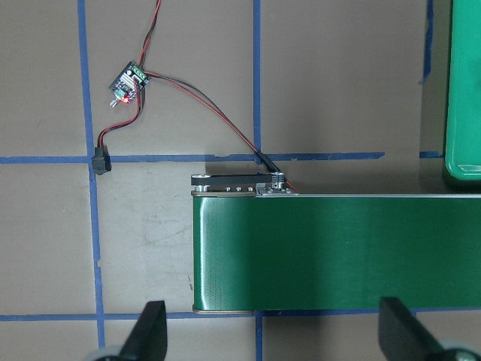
1. How far to go forward till I'm level with the black connector near (101, 159) in metres? Answer in JSON.
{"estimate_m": 0.328}
2. how far is the black connector near (101, 159) off the gripper centerline, left or right in metres? Answer in JSON. Positive means right.
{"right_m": -0.211}
3. Need the vertical delta between the gripper's pointing axis and the black connector near (101, 159) in tool coordinates. Report lengths in metres. Answer in JSON. Positive means up.
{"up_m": 0.051}
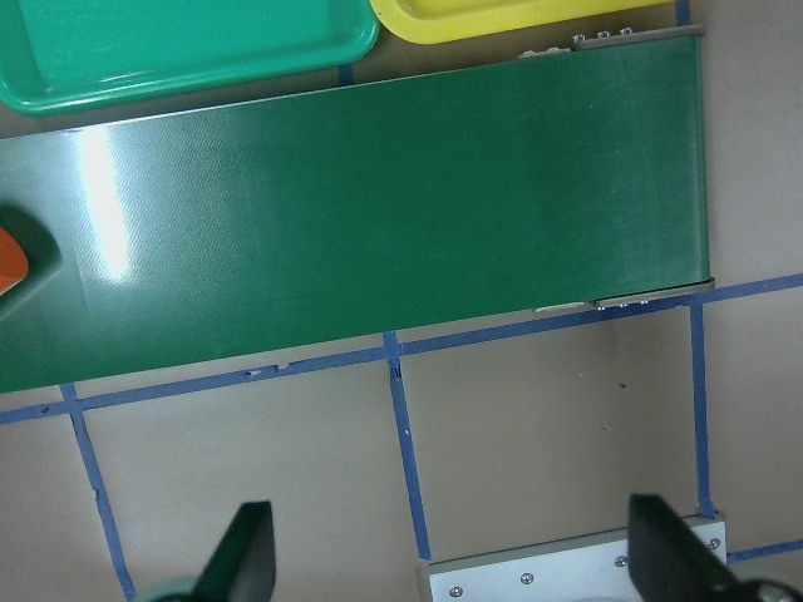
4. How far to go forward till I'm level with the orange cylinder in metres? Answer in JSON.
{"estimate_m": 0.184}
5. how far is the orange cylinder off the gripper centerline, left or right in metres? Answer in JSON. Positive means right.
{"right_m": -0.239}
6. Need the vertical delta between the gripper's pointing axis and the orange cylinder in tool coordinates. Report lengths in metres. Answer in JSON. Count up as positive.
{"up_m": 0.064}
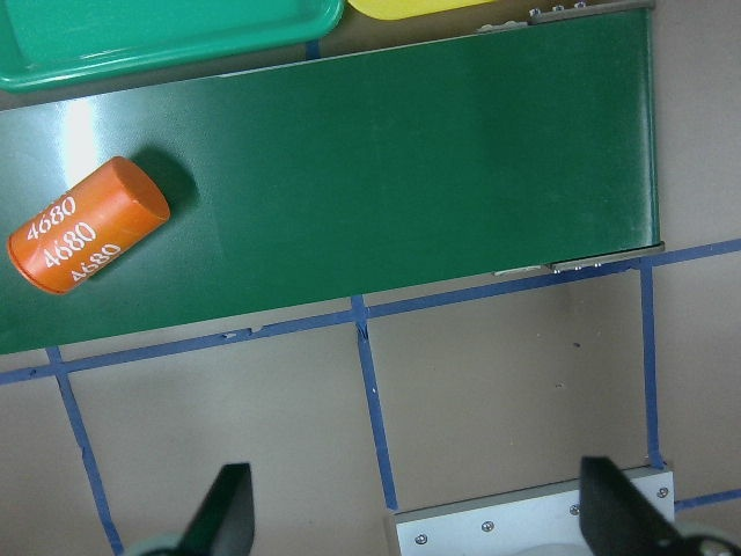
7. How far to go forward till I'm level with the orange cylinder in metres? Answer in JSON.
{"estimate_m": 0.160}
8. how far is the orange cylinder off the gripper centerline, left or right in metres? Answer in JSON. Count right as positive.
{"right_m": -0.160}
9. Need the vertical delta between the gripper's pointing axis and the orange cylinder in tool coordinates. Report lengths in metres. Answer in JSON. Count up as positive.
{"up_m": 0.082}
